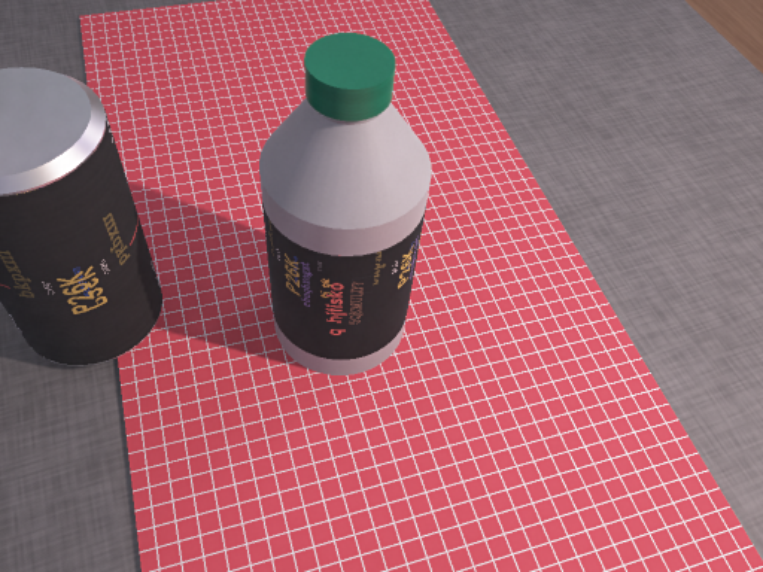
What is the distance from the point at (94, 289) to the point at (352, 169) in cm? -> 12cm
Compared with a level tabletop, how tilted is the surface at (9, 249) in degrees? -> 90 degrees
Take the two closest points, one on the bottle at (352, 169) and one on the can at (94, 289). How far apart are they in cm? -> 5cm
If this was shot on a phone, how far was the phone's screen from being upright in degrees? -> 54 degrees
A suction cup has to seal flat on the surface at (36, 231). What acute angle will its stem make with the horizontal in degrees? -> 0 degrees
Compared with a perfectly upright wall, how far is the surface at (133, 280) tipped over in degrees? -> 0 degrees
